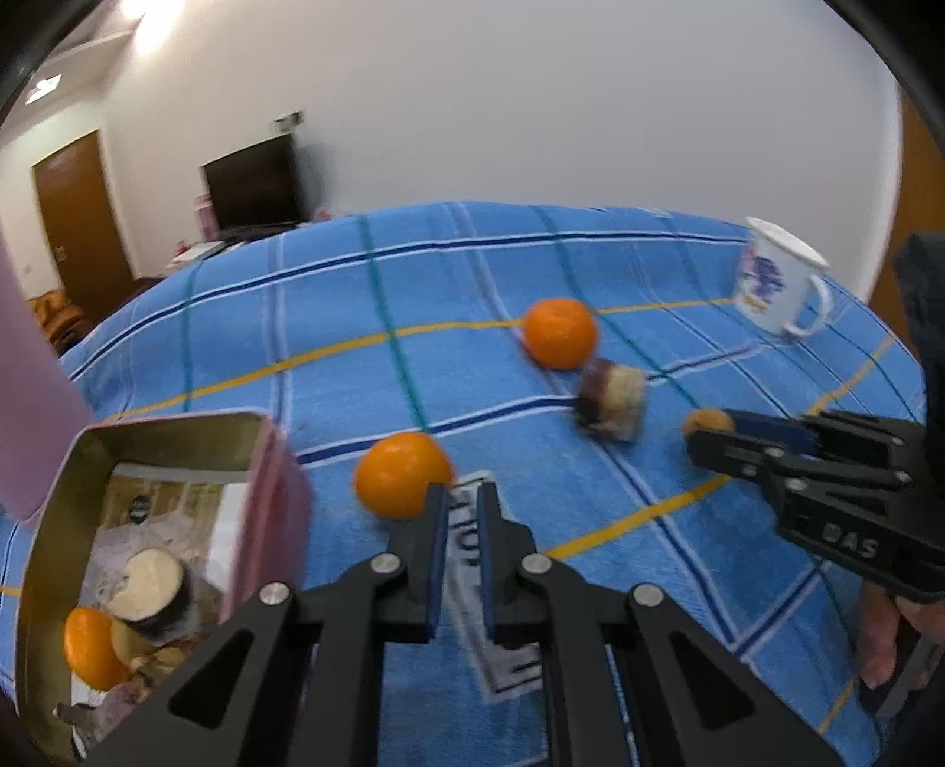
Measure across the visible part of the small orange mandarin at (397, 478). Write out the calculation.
True size ≈ 3.8 cm
Opposite edges: (367, 507), (437, 442)
Size in the image = √((437 − 367)² + (507 − 442)²) = 96 px
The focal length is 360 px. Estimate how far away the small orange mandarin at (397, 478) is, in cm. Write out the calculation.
Distance from the camera = focal length × true size ÷ size in the image = 360 × 3.8 ÷ 96 = 14.2 cm
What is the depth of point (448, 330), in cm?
23.4
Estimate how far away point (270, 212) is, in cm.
137.2
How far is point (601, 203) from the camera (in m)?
1.024
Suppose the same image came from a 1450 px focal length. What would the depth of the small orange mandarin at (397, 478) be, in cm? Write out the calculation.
Distance from the camera = focal length × true size ÷ size in the image = 1450 × 3.8 ÷ 96 = 57.4 cm
